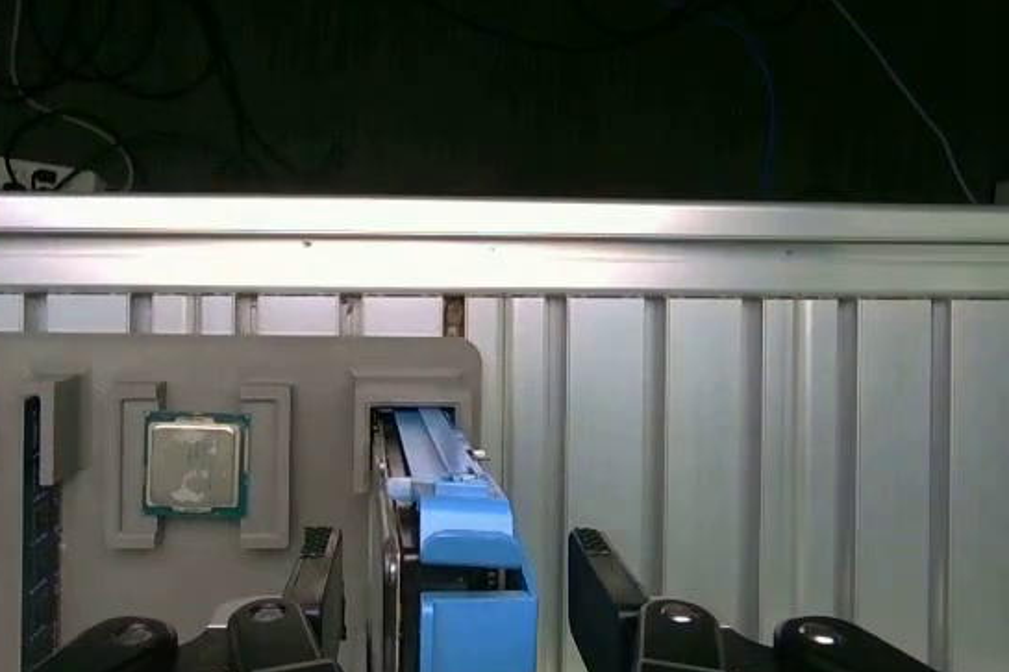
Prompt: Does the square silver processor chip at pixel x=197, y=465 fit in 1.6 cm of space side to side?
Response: No

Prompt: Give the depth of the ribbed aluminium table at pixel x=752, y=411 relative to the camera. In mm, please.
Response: 291 mm

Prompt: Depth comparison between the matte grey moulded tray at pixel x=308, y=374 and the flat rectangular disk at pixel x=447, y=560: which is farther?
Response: The matte grey moulded tray

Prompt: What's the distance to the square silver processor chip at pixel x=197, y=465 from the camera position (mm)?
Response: 259 mm

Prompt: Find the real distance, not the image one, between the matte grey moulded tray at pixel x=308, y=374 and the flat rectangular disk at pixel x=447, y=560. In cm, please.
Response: 15.7 cm

